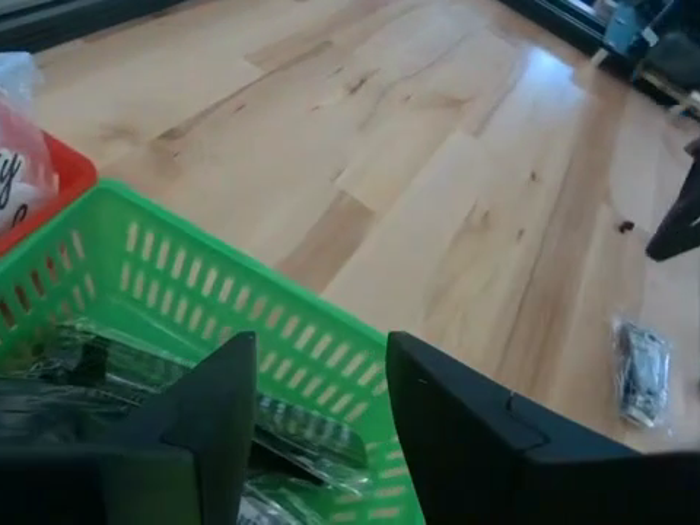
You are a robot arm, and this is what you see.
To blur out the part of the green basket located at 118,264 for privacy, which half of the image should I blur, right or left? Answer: Left.
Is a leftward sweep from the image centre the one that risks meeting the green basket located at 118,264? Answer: Yes.
